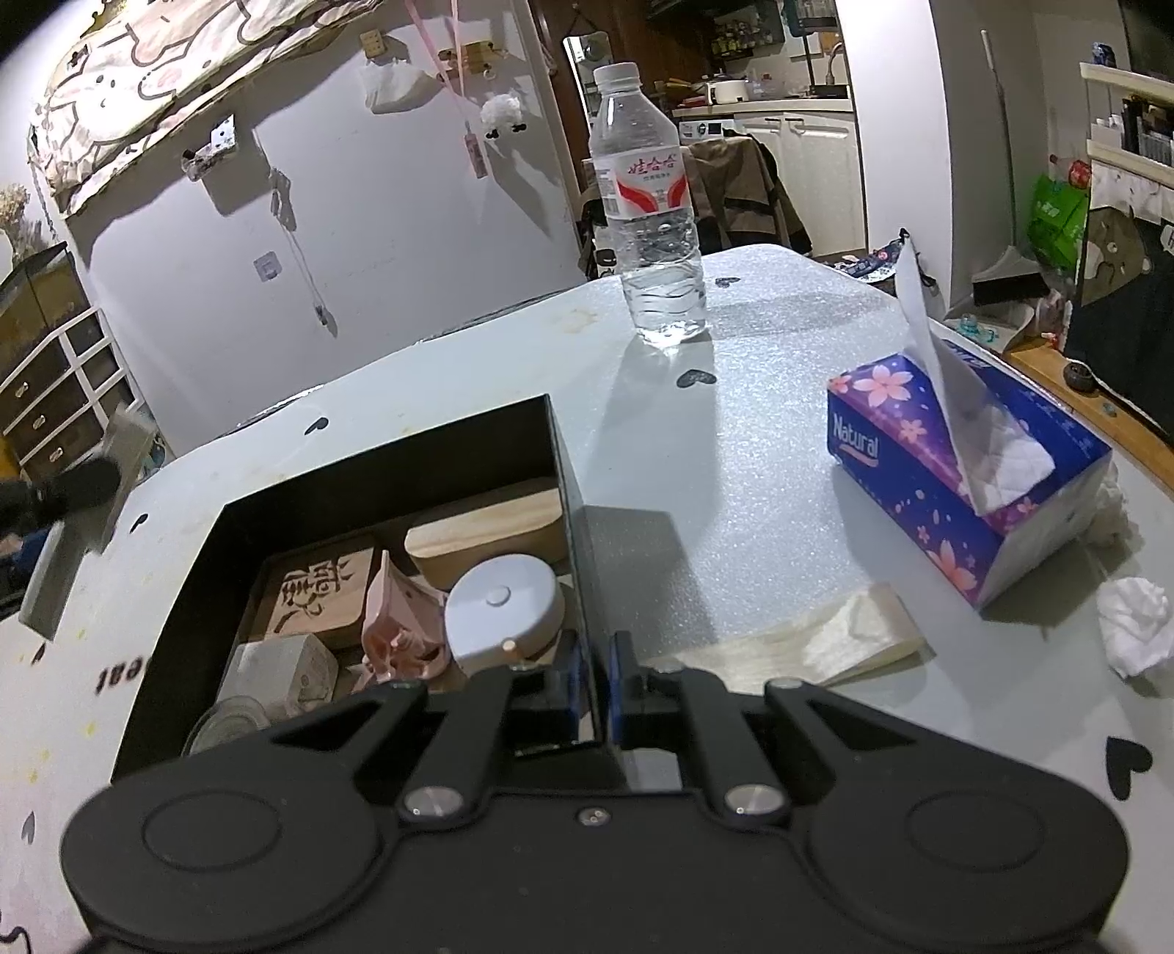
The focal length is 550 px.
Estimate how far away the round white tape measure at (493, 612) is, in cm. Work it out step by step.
True size ≈ 5.2 cm
Opposite edges: (445, 627), (562, 593)
Size in the image = √((562 − 445)² + (627 − 593)²) = 122 px
Depth = focal length × true size / size in the image = 550 × 5.2 / 122 = 23.4 cm
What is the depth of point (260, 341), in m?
1.022
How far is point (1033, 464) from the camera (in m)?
0.160
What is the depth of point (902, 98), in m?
1.062
